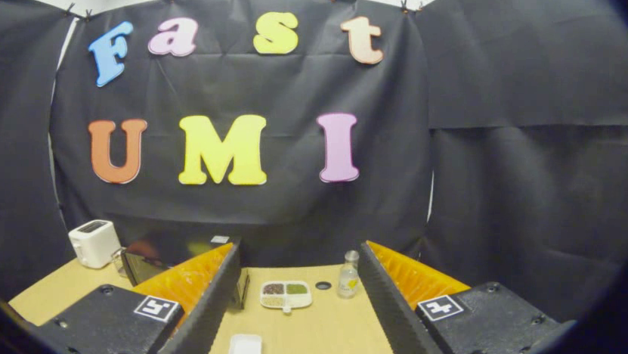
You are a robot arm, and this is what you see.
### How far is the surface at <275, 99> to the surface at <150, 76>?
58.0cm.

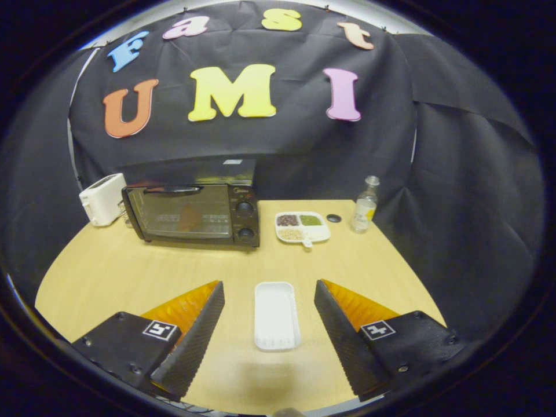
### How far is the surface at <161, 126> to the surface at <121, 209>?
43.2cm.

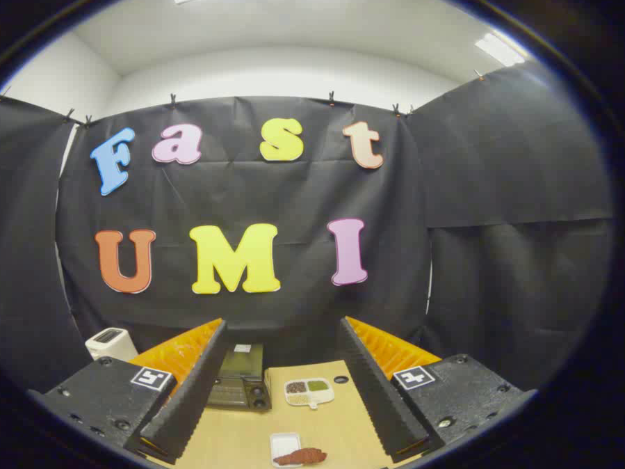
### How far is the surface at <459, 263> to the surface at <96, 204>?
166.1cm.

